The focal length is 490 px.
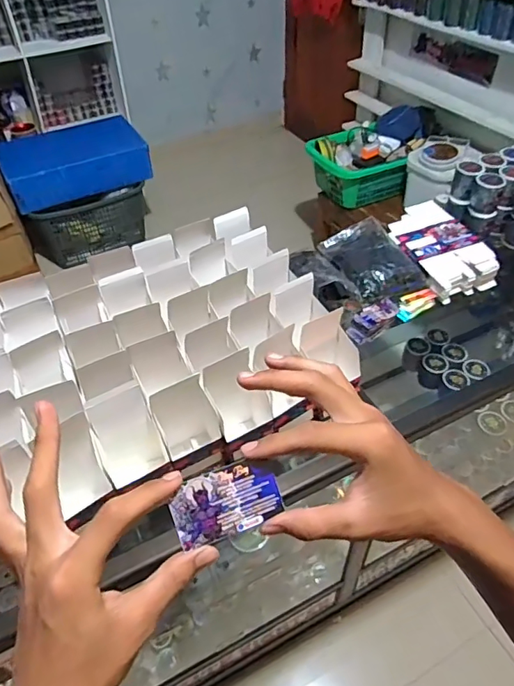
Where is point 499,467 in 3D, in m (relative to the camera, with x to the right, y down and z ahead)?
(0.620, 0.318, 1.267)

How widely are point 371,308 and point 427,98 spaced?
71.31 inches

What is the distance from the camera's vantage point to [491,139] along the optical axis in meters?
1.893

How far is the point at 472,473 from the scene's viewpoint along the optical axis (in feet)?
4.166

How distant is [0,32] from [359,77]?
169.2 cm

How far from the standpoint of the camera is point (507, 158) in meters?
1.037

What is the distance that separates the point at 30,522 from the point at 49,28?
2.768m

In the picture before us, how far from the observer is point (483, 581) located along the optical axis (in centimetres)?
35.5

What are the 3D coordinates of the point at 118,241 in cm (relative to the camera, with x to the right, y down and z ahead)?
(-68.2, -49.7, 242.9)

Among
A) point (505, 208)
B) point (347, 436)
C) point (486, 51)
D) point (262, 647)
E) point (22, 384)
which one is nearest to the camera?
point (347, 436)

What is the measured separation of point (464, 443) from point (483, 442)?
0.176 ft

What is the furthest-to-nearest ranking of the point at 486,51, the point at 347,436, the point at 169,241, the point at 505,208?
the point at 486,51 > the point at 505,208 > the point at 169,241 > the point at 347,436

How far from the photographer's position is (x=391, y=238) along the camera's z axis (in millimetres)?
1010

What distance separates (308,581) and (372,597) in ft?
1.195

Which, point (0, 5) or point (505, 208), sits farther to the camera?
point (0, 5)

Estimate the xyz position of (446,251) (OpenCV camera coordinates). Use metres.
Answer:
(0.364, -0.176, 0.952)

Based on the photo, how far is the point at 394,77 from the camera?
7.544 feet

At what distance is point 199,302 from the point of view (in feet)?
2.454

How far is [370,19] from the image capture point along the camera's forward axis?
7.371 ft

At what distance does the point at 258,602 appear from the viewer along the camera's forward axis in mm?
1025

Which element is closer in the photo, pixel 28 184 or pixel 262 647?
pixel 262 647

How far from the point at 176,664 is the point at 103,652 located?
895 mm

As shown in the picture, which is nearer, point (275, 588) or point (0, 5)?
point (275, 588)
